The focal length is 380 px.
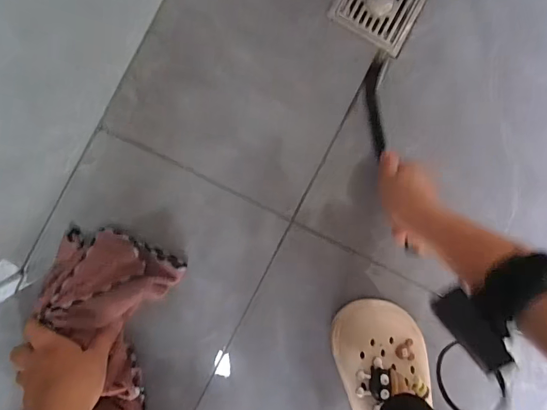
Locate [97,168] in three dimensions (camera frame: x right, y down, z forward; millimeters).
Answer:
(-194, -43, 432)

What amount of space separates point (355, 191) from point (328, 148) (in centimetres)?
6.1

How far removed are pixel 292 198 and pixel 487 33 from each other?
1.050 feet

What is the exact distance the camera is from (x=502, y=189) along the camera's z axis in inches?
18.41

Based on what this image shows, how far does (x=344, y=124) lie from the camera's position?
17.55 inches

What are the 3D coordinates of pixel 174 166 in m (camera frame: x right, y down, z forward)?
(-0.114, -0.047, 0.444)

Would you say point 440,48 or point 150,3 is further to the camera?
point 440,48

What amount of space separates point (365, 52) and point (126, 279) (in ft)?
1.228

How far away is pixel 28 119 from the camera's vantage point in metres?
0.285

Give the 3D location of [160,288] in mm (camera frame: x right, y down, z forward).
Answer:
(-125, 91, 445)

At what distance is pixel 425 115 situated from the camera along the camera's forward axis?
0.449m

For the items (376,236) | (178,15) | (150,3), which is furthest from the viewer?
(376,236)

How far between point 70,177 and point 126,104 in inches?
3.96

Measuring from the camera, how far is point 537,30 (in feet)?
1.456

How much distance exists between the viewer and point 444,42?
442mm

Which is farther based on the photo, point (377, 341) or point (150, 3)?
point (377, 341)

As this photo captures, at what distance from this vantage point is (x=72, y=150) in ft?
1.305

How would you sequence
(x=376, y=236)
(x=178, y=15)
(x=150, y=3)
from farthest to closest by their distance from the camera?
(x=376, y=236), (x=178, y=15), (x=150, y=3)

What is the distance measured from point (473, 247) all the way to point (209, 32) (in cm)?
35.0

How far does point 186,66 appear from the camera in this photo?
426 mm

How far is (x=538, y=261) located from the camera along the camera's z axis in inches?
10.84

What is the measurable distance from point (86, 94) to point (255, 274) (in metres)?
0.262

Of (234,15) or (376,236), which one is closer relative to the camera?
(234,15)
